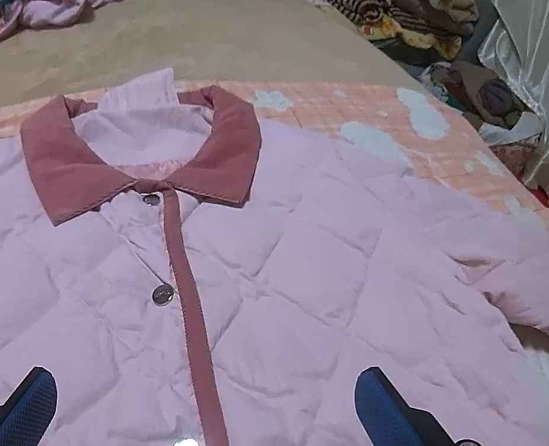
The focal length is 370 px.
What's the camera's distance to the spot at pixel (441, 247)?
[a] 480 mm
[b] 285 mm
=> [b] 285 mm
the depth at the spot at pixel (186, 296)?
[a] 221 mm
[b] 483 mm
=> [a] 221 mm
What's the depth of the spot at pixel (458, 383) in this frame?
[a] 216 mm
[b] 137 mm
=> [a] 216 mm
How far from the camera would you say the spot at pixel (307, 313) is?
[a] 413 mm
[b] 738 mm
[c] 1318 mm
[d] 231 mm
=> [d] 231 mm
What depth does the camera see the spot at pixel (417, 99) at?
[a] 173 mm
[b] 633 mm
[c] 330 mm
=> [b] 633 mm
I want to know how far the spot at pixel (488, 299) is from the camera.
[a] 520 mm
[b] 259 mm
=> [b] 259 mm
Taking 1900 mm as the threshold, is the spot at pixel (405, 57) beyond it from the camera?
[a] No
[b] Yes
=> [a] No
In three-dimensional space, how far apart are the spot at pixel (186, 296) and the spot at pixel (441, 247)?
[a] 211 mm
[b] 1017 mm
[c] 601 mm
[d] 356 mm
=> [a] 211 mm
